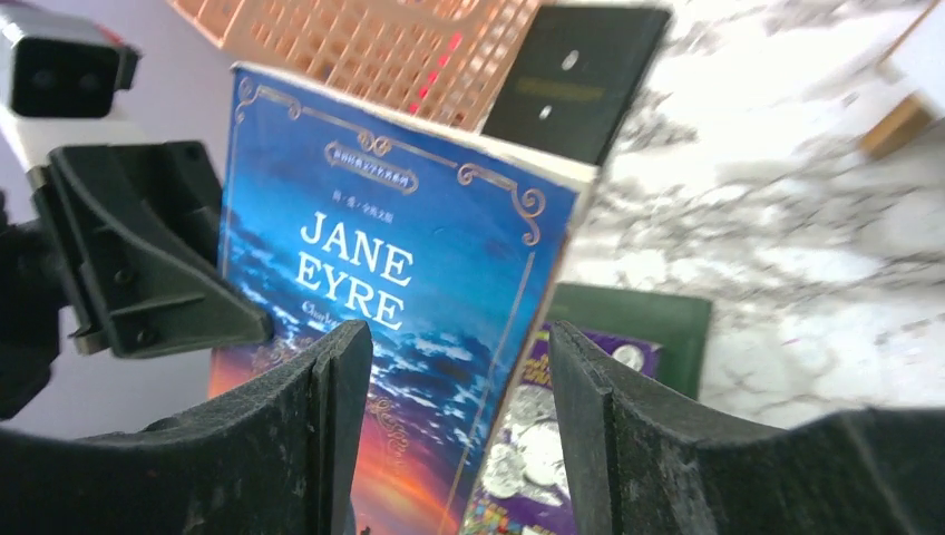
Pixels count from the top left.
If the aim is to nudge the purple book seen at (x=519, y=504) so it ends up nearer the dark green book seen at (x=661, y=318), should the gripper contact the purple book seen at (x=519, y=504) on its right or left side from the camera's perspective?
Left.
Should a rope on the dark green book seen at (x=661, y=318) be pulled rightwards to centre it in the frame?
No.
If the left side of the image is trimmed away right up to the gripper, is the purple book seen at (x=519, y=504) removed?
No.
